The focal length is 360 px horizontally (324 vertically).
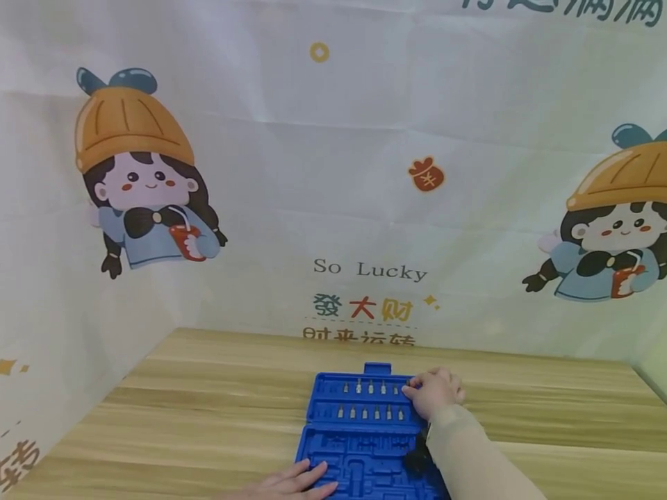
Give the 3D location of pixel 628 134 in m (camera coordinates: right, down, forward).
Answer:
(0.449, -0.196, 0.491)

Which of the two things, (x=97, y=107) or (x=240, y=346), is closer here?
(x=97, y=107)

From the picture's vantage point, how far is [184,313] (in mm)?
807

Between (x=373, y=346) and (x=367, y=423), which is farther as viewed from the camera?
(x=373, y=346)

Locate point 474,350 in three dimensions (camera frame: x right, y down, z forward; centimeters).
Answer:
(30.7, 24.5, 75.1)

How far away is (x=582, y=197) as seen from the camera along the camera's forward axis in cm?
53.9

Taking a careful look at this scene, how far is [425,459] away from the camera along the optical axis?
48.0 cm

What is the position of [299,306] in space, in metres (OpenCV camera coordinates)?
(-0.067, 0.129, 0.758)

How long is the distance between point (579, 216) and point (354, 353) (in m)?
0.521

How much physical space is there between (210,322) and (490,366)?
0.607 meters

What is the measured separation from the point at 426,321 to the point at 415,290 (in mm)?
93

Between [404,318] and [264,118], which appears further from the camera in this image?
[404,318]

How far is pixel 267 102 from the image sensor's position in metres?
0.545

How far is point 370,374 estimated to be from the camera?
26.45 inches

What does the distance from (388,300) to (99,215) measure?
512mm

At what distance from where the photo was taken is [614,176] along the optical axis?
512 mm

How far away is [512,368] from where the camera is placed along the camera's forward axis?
69.6 centimetres

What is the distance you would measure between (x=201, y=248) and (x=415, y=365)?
1.618 feet

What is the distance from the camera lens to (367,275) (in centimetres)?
68.1

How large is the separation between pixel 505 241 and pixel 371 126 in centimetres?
31.9

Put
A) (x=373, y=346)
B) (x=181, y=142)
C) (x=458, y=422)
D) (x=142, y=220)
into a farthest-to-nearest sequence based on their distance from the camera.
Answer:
(x=373, y=346) → (x=142, y=220) → (x=181, y=142) → (x=458, y=422)

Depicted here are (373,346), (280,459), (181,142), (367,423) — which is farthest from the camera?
(373,346)

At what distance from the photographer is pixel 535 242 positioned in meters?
0.590
